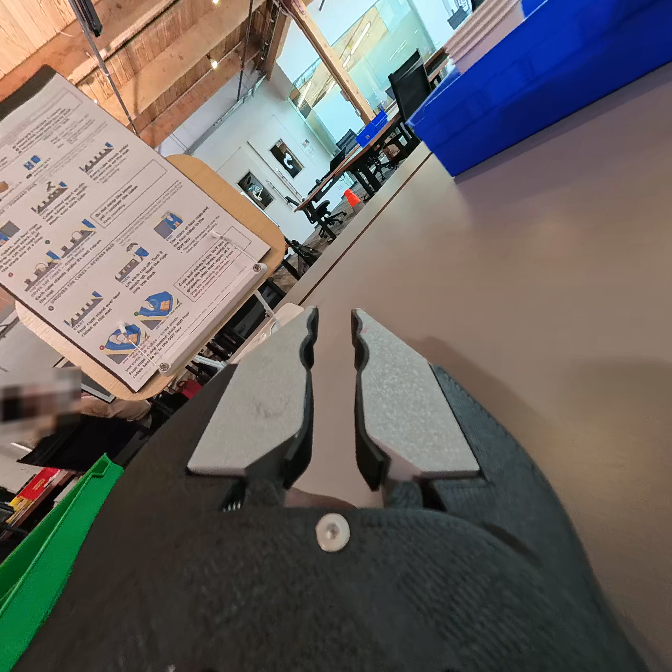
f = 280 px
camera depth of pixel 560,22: 25 centimetres
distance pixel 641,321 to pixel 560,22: 30 centimetres
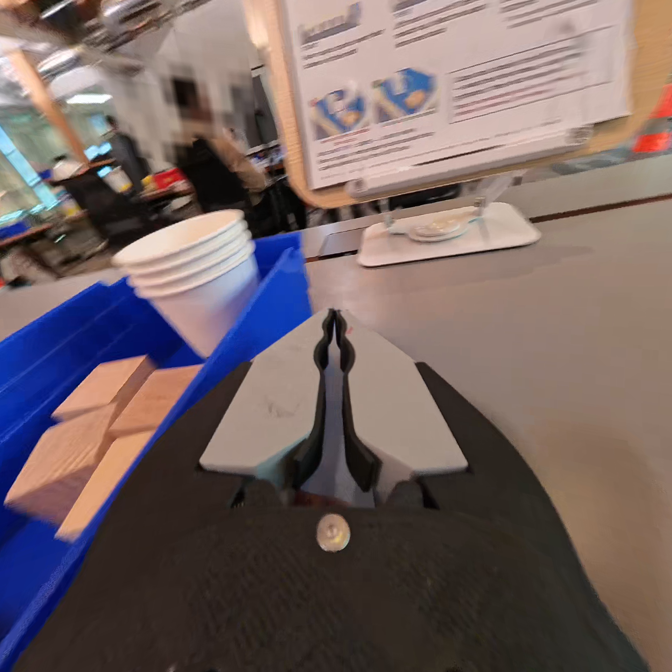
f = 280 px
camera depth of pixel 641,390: 17 centimetres
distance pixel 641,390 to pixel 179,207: 516 centimetres
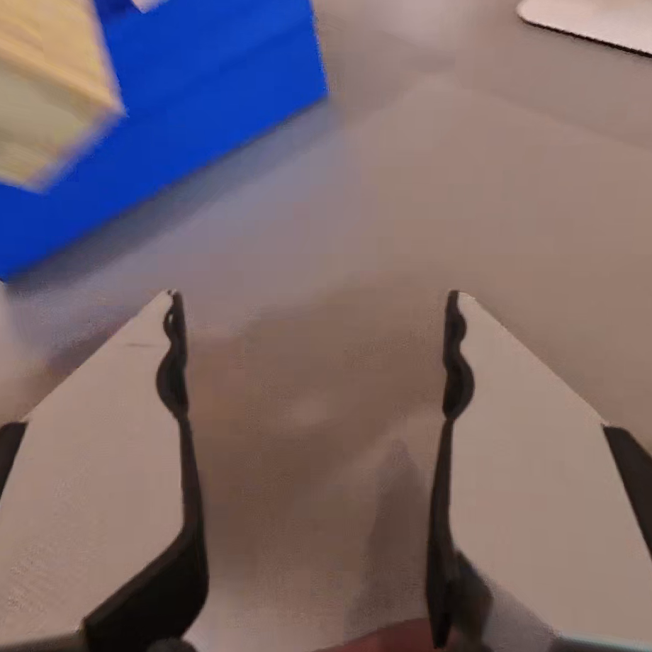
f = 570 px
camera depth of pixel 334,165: 36 centimetres
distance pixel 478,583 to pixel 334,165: 32 centimetres
